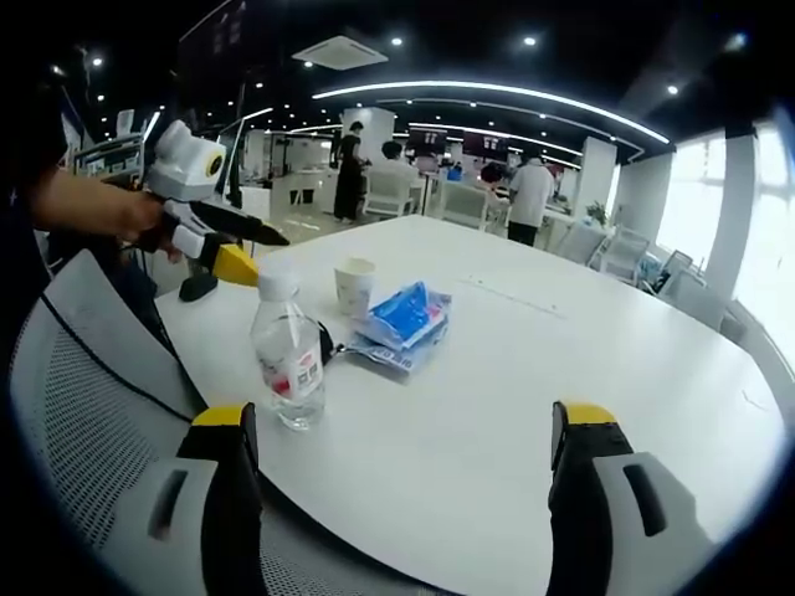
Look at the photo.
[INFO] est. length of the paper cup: 101 millimetres.
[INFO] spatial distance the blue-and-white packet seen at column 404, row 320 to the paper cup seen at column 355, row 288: 100 millimetres.
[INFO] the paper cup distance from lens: 422 millimetres.
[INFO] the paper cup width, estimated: 58 millimetres.
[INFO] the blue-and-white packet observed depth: 384 millimetres.
